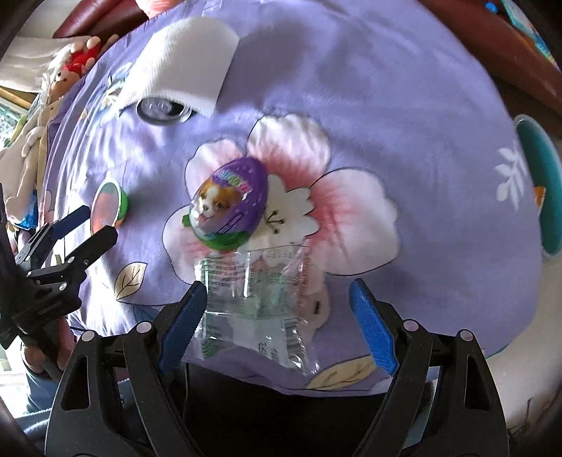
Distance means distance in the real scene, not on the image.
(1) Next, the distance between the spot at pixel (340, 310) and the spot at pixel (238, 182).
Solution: 4.0in
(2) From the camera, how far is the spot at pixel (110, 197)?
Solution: 6.3in
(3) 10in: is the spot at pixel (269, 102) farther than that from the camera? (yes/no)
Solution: No
